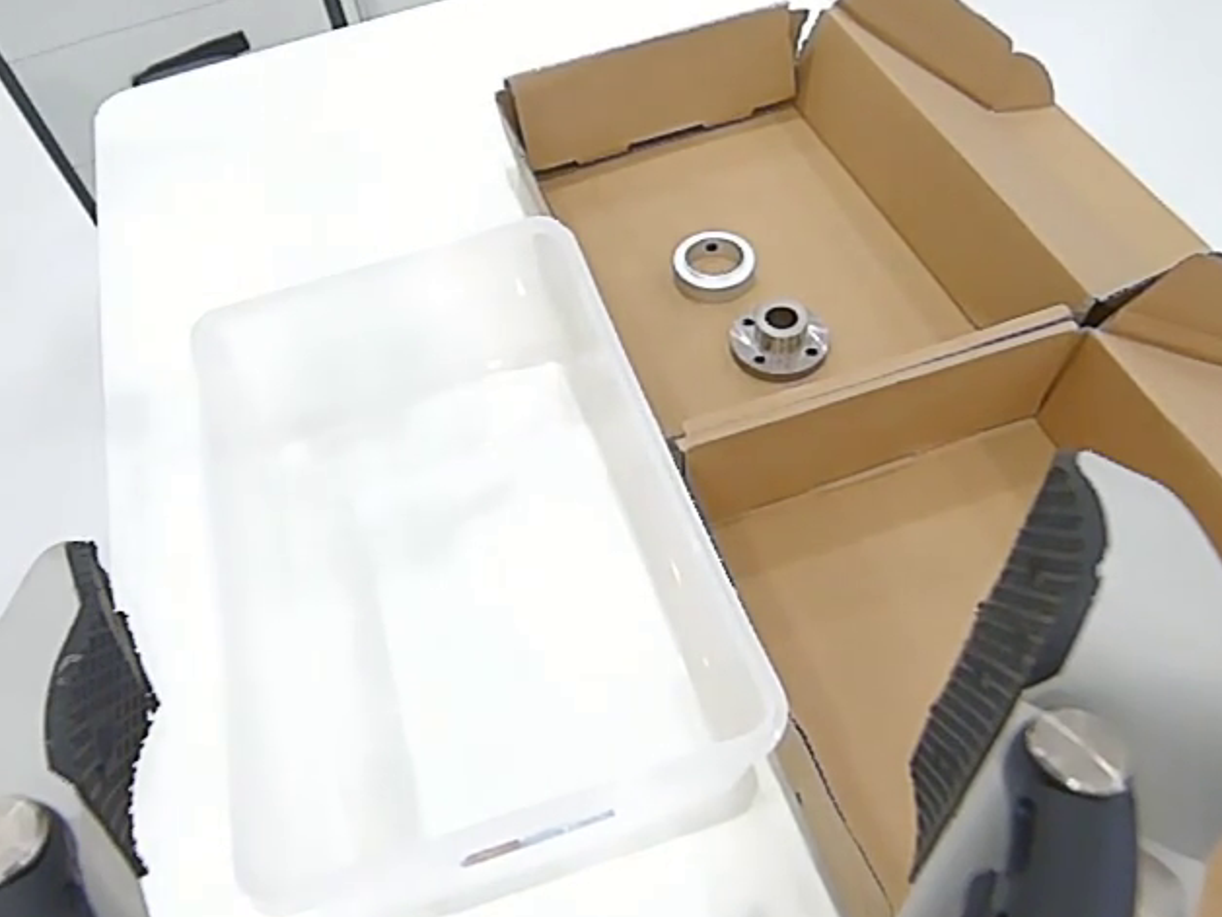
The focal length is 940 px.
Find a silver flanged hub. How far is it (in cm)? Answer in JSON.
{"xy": [781, 335], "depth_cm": 52.5}
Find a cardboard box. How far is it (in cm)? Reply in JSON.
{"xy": [901, 172], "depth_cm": 58.3}
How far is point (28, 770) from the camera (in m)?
0.085
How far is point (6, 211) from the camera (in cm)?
171.2
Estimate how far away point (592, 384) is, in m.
0.508
